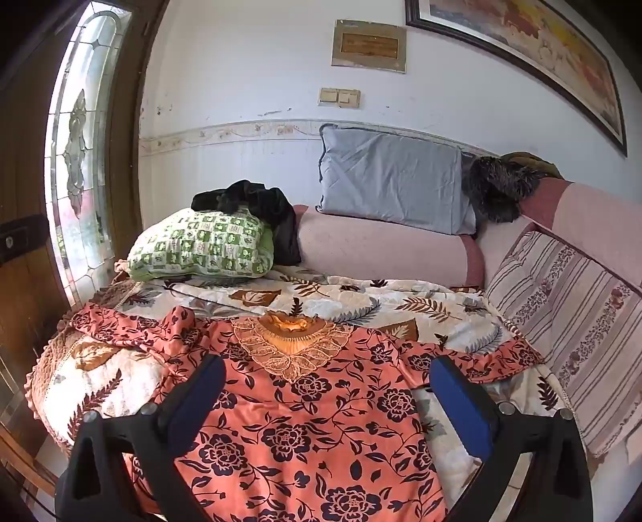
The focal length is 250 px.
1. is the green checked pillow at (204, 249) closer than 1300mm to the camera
Yes.
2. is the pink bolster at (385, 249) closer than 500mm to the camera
No.
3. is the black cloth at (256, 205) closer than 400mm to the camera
No.
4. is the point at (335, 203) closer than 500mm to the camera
No.
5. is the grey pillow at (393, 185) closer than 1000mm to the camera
Yes.
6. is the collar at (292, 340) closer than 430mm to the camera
No.
